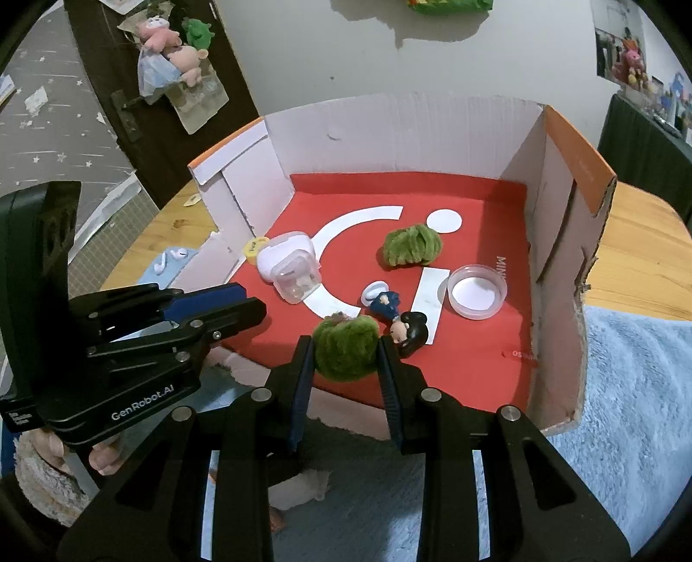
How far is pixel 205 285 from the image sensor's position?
22.4 cm

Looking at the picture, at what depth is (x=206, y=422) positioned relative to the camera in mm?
64

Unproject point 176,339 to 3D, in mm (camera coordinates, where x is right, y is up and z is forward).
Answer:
(-78, -30, 105)

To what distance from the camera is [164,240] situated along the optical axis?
37.3cm

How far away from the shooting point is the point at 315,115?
9.03 inches

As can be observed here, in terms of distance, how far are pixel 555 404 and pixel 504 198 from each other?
187 mm

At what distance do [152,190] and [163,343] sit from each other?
113.0cm

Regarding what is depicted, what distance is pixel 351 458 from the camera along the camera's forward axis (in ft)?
0.41

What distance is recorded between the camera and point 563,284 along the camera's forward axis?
11.6cm

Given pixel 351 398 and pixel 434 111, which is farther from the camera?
pixel 434 111

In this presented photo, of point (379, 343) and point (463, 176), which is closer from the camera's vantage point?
point (379, 343)

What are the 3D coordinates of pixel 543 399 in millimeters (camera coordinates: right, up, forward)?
(104, -65, 99)

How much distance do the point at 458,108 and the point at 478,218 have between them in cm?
9.8

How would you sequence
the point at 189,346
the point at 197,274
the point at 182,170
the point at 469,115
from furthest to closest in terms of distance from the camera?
1. the point at 182,170
2. the point at 197,274
3. the point at 469,115
4. the point at 189,346

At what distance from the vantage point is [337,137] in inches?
9.50

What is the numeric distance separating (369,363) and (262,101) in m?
1.62

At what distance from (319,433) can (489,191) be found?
0.785 feet

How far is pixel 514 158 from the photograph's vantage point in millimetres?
177

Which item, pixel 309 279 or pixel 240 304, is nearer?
pixel 240 304

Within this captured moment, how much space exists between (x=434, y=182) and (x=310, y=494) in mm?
263

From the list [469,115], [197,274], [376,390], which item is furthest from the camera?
[197,274]

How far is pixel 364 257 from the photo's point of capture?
22.2 cm

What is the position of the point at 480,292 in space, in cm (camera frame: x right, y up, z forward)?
(9.3, -1.2, 16.5)
